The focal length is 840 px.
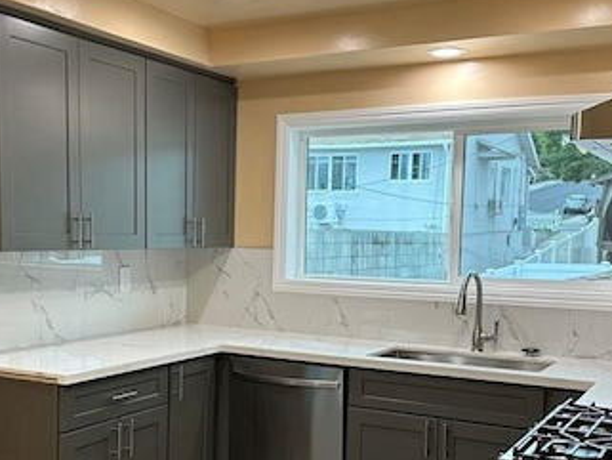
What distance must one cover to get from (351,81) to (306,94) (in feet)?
0.85

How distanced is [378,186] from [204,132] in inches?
37.6

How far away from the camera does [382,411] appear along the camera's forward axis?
3625 millimetres

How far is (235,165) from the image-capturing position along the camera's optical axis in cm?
468

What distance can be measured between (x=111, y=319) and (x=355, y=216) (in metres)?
1.40

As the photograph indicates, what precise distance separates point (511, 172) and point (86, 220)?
80.2 inches

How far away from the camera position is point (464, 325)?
4109 millimetres

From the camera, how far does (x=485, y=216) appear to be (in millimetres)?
4214

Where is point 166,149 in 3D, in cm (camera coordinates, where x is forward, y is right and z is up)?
(411, -68, 39)

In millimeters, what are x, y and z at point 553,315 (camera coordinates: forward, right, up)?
(3911, 1133, -399)

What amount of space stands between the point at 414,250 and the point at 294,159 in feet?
2.70

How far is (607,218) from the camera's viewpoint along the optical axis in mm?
3938

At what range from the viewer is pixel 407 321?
4228 mm

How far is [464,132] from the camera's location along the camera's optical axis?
4253mm

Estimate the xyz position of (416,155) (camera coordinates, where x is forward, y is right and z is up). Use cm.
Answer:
(439, 56, 37)

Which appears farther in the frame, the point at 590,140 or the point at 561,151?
the point at 561,151

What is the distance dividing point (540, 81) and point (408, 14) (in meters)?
0.69

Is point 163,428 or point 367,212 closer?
point 163,428

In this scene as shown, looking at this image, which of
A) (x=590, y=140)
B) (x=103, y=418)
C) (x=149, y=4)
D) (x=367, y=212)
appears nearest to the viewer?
(x=590, y=140)

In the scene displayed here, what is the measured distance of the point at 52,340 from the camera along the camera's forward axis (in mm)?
3796

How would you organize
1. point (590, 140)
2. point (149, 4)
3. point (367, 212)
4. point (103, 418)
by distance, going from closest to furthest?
point (590, 140) → point (103, 418) → point (149, 4) → point (367, 212)

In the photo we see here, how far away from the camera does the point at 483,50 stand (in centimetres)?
392

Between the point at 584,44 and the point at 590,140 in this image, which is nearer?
the point at 590,140
